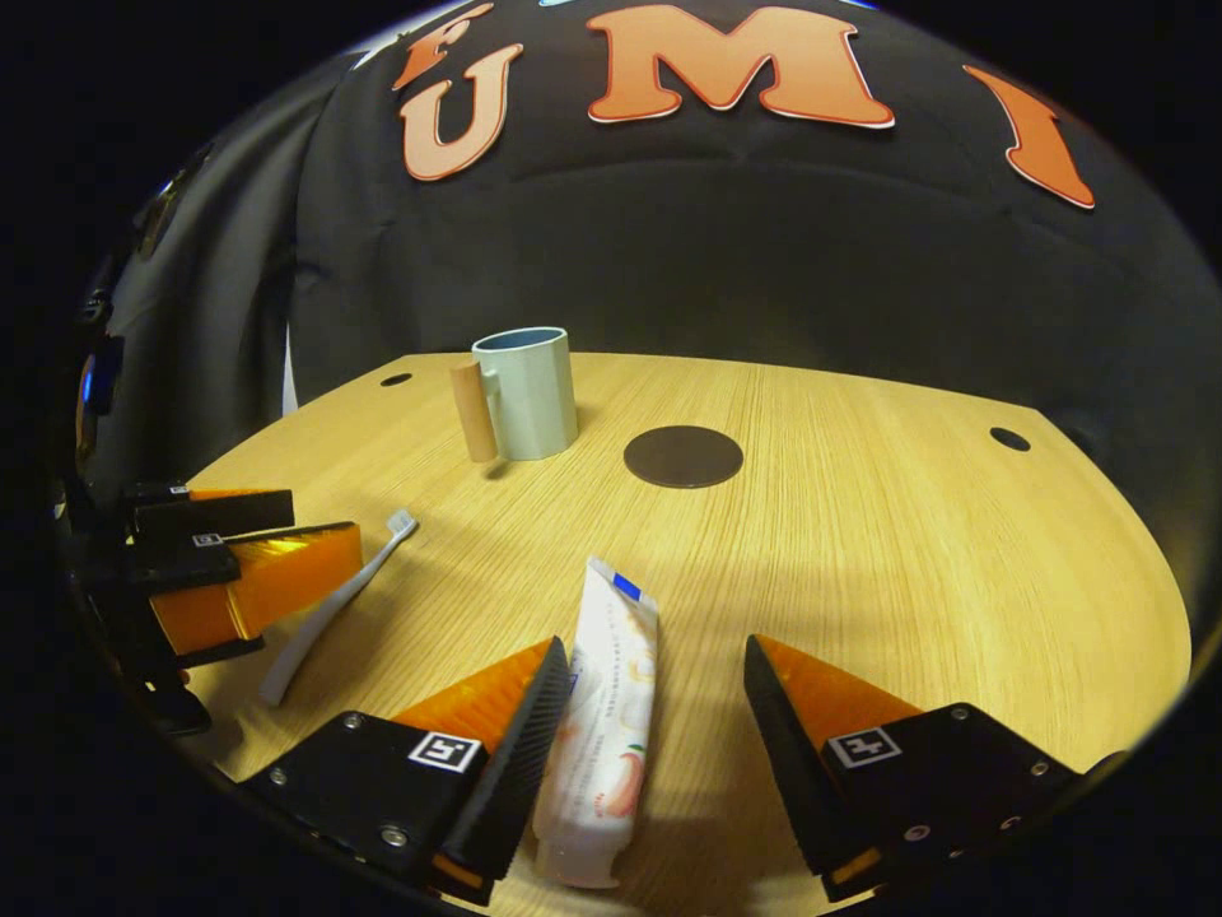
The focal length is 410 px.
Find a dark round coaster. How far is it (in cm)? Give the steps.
Pixel: (681, 456)
Endpoints: (624, 456), (742, 456)
Apparent size = 742 - 624 = 118 px
Physical size ≈ 9.0 cm
Depth = focal length * physical size / apparent size = 410 * 9.0 / 118 = 31.3 cm
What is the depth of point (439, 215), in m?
0.462
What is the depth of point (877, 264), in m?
0.345
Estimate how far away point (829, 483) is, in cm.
27.1
